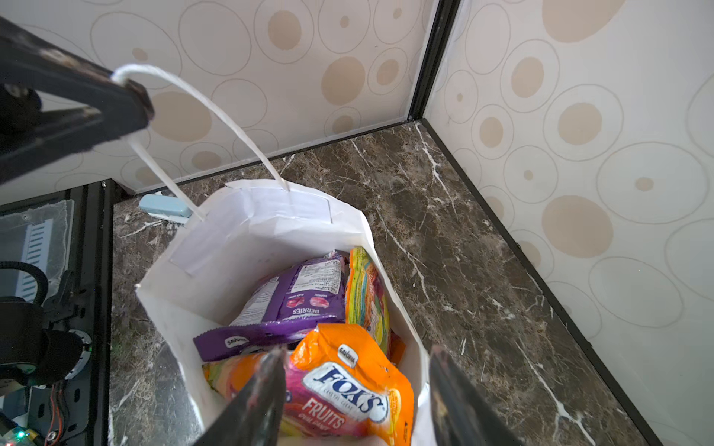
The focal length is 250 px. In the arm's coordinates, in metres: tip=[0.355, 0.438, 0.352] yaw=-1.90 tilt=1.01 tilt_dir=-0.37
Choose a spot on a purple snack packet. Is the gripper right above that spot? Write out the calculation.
Purple snack packet: pixel (296, 301)
Spot straight below the gripper: (344, 372)
Offset right in the picture ≈ -0.045 m
Offset up in the picture ≈ 0.055 m
Picture right, in the arm's axes = (cos(yaw), sin(yaw)) = (cos(-1.90), sin(-1.90)) = (-0.323, -0.946)
Picture up, in the arm's axes = (-sin(yaw), cos(yaw)) = (0.946, -0.323)
Move = offset right × picture right + offset up × picture up = -0.045 × (-0.323, -0.946) + 0.055 × (0.946, -0.323) = (0.067, 0.025) m
Goal = tip + move = (0.355, 0.438) + (0.067, 0.025) = (0.422, 0.463) m
Distance to move = √(0.067² + 0.025²) = 0.072 m
Lined up (within 0.02 m)? 0.072 ≥ 0.02, so no
